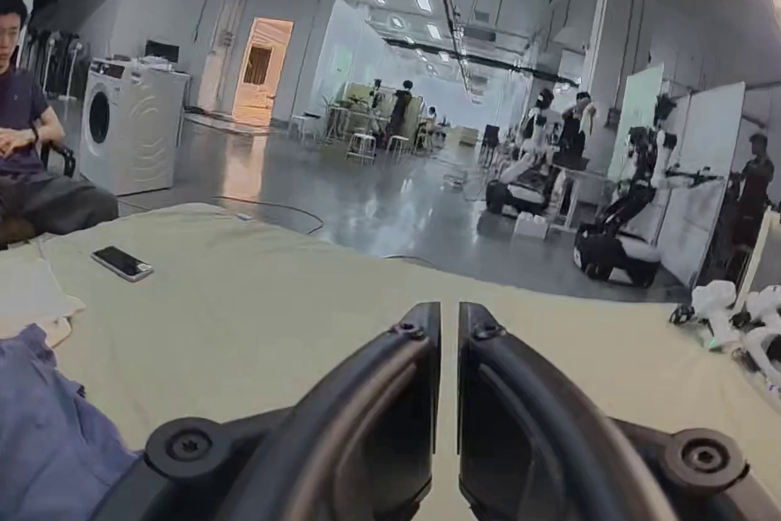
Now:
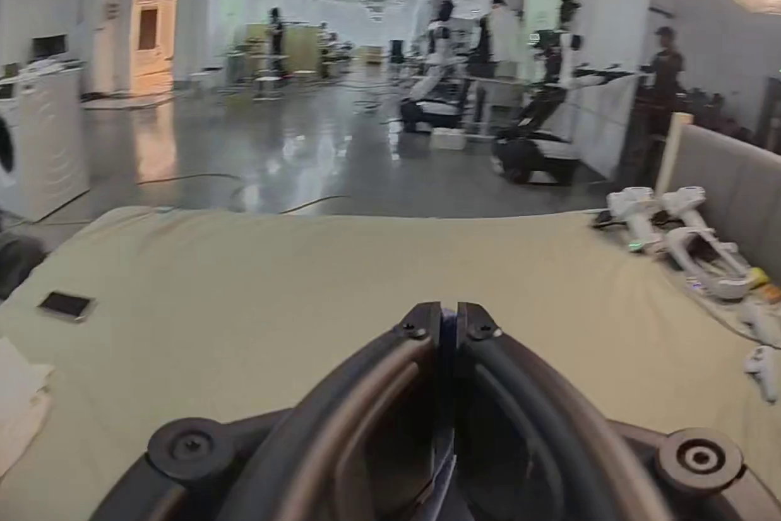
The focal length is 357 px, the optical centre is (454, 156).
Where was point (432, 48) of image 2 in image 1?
[526, 135]
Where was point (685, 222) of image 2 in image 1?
[766, 323]
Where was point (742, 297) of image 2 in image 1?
out of view
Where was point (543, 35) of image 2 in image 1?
[637, 131]
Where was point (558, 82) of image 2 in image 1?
[648, 180]
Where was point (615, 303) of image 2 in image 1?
[686, 395]
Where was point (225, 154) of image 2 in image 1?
[309, 195]
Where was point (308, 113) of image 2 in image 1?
[397, 177]
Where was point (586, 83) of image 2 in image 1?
[676, 184]
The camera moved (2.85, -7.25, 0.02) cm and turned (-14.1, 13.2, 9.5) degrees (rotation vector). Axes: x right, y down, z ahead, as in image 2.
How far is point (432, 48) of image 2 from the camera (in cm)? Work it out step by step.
In image 1: (526, 135)
Lens distortion: small
Without the rotation = (526, 135) rotated by (14.1, -13.2, -9.5) degrees = (432, 40)
Shift in y = 40 - 48 = -8 px, too small to triangulate
Depth ≈ 398.2 cm
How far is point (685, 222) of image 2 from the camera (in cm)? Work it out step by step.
In image 1: (766, 323)
Lens distortion: too large to triangulate
Depth ≈ 102.7 cm
